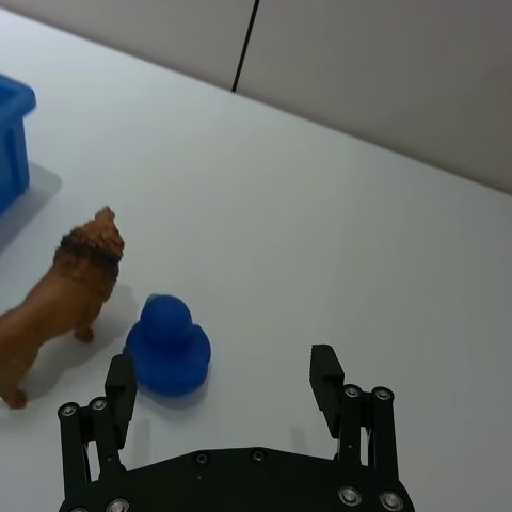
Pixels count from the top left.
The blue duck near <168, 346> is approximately 4.7cm in width.
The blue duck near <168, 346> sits 21.9cm from the camera.
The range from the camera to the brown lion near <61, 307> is 20.3cm.
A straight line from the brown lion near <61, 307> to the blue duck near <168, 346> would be 5.7cm long.
